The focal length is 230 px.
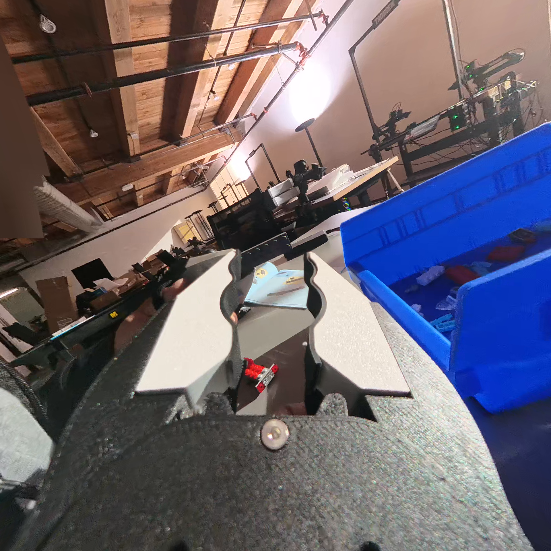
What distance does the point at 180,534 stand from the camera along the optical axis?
0.125 feet

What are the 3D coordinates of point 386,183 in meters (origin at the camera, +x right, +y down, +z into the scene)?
(1.458, -1.210, 3.031)

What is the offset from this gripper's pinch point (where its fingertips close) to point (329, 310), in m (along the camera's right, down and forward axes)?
(0.023, 0.029, -0.063)

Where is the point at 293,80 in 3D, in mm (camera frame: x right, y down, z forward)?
(328, -3617, 4294)

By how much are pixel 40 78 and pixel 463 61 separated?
488.9cm

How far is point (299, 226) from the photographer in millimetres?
1584

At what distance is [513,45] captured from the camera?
230.5 centimetres

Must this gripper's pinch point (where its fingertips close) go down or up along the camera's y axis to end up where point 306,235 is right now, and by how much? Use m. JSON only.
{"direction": "up", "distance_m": 0.123}

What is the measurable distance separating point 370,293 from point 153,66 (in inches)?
191.30

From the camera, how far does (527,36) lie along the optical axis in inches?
87.58

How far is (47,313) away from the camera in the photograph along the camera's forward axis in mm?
2086

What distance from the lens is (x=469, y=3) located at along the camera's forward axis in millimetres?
2365

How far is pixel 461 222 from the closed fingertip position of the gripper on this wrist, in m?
0.27

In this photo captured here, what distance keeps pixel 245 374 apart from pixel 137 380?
0.22 metres

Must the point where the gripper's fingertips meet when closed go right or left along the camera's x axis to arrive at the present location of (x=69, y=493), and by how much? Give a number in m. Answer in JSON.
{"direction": "left", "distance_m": 0.038}

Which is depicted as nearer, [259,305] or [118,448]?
[118,448]

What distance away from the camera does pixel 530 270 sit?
94 mm

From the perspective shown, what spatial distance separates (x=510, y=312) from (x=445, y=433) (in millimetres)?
82

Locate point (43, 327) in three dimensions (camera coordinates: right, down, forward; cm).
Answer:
(-489.6, 109.9, 487.8)

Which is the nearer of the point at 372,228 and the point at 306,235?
the point at 372,228

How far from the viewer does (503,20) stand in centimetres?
227.7

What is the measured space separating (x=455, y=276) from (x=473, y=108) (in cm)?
272.4

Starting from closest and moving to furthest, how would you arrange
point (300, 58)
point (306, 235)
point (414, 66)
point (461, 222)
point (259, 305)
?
1. point (461, 222)
2. point (259, 305)
3. point (306, 235)
4. point (414, 66)
5. point (300, 58)

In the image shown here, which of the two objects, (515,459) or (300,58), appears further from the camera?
(300,58)

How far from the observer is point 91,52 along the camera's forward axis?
2143 millimetres

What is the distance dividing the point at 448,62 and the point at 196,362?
4033 millimetres

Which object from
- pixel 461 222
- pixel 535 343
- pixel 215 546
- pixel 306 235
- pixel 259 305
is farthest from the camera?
pixel 306 235
